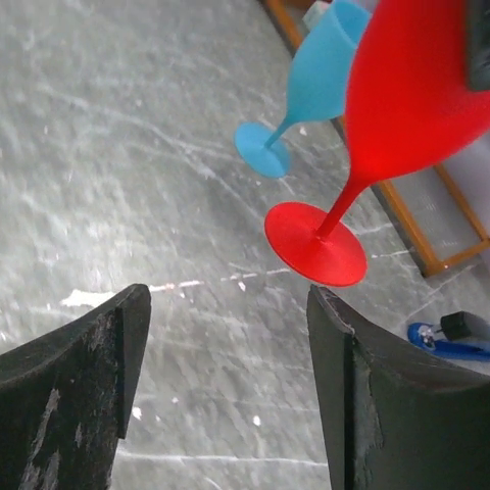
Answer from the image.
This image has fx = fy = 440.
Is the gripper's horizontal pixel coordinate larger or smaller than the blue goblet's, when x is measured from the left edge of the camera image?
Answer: smaller
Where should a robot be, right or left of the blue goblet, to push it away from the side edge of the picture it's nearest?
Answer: right
